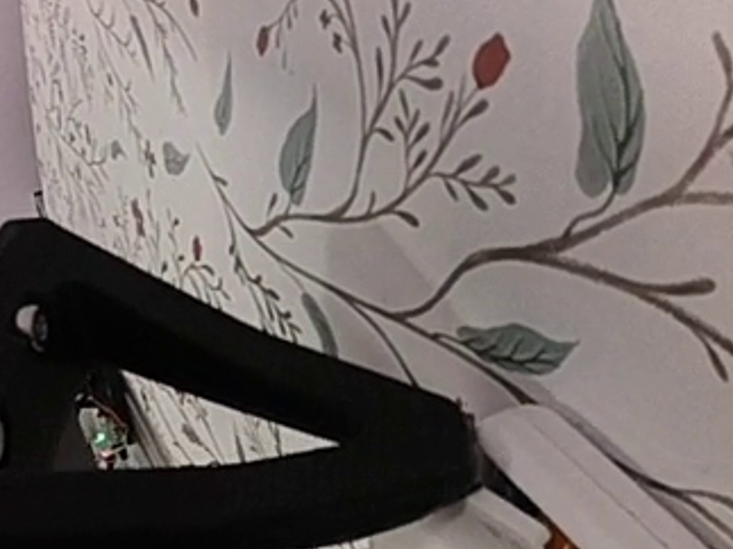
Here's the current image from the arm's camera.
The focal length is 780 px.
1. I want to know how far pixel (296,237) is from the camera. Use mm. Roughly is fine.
186 mm
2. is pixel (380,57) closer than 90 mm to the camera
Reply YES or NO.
NO
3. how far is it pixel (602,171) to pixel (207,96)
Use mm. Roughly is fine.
150 mm
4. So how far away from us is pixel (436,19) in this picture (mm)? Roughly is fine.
121 mm
